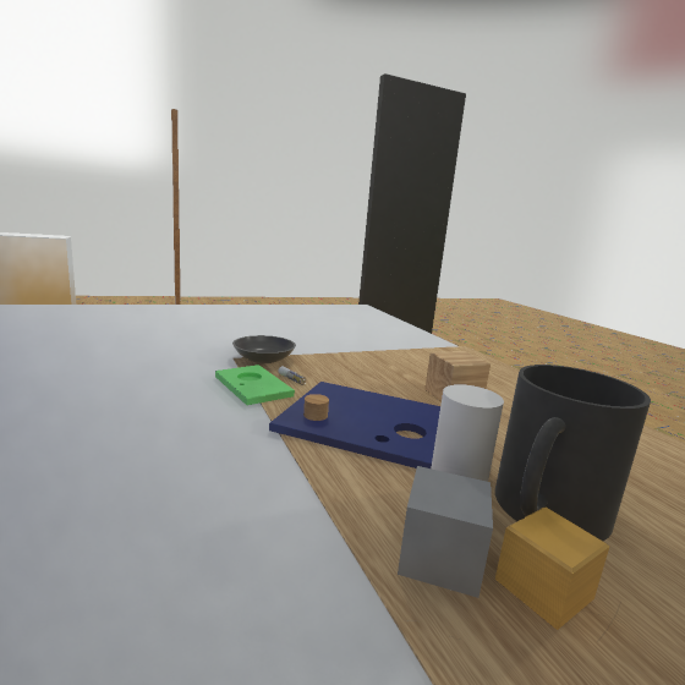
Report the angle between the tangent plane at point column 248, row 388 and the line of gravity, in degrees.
89

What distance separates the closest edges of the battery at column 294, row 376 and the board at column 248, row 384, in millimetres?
16

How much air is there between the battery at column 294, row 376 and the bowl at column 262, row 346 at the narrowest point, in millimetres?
24

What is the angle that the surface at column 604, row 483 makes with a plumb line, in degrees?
0

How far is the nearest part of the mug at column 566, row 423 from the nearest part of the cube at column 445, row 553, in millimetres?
18

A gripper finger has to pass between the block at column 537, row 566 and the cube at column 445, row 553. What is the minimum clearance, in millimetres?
9

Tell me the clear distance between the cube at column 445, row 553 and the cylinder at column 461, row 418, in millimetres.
23

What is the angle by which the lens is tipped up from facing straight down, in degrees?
74

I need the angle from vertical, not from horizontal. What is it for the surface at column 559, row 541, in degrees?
90

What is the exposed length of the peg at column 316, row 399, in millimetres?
17

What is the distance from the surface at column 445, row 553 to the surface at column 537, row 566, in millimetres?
47

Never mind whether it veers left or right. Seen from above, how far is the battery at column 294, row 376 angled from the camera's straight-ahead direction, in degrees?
45

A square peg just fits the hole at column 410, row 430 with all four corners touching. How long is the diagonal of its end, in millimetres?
31

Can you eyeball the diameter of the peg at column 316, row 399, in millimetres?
24

